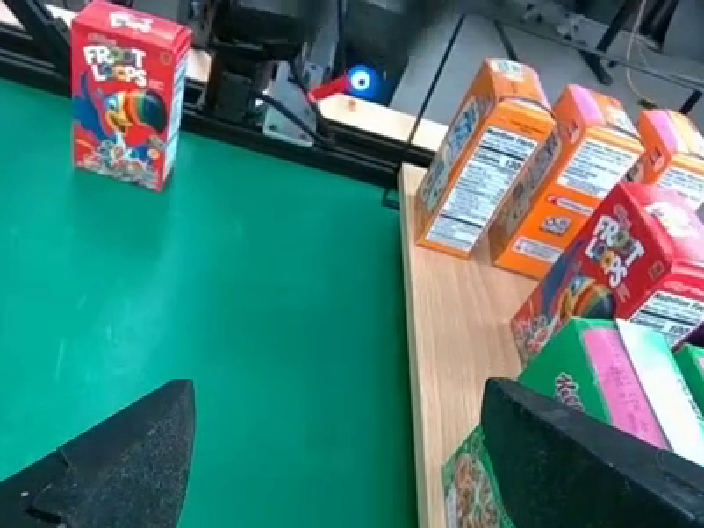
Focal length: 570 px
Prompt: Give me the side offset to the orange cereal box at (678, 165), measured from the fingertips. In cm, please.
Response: 23.3 cm right, more or less.

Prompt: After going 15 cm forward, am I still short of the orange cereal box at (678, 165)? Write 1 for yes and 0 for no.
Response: 1

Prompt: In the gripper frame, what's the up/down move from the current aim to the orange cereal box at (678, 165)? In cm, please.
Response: 1.6 cm up in the wrist view.

